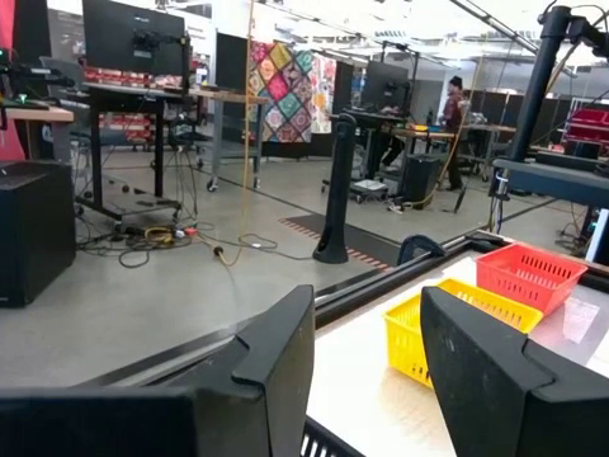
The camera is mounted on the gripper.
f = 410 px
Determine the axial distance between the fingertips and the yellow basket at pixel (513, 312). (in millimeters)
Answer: 291 millimeters
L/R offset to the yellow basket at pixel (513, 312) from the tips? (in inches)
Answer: 7.3 inches to the right
